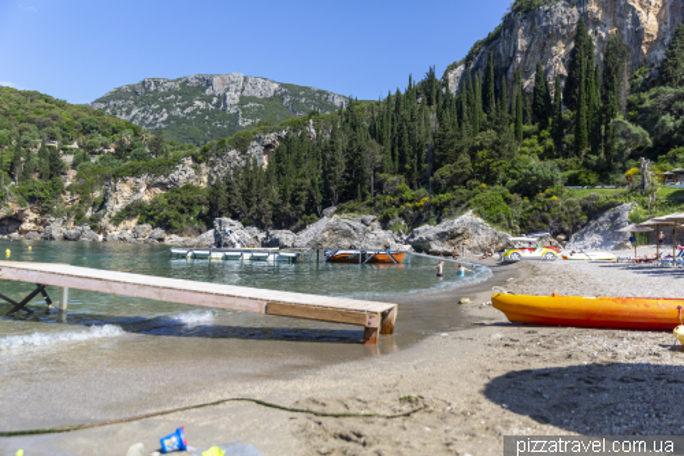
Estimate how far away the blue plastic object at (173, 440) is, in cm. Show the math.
Endpoints: (160, 441), (185, 438)
True span ~ 23.4 cm
Apparent span = sqrt((185 - 160)**2 + (441 - 438)**2) = 25 px
Focal length ~ 400 px
Distance from the camera = focal length * true span / apparent span = 400 * 23.4 / 25 = 374.4 cm
